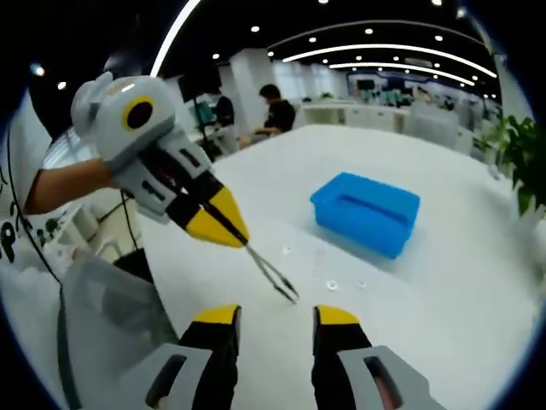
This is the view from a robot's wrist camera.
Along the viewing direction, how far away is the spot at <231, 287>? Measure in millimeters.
About 244 millimeters
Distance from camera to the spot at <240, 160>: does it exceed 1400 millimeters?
Nope
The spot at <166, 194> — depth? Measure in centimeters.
About 12.4 centimeters
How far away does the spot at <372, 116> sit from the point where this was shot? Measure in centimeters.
About 189.5 centimeters
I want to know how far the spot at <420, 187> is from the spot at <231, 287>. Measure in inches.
About 18.7 inches
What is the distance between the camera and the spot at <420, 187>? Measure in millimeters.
About 344 millimeters
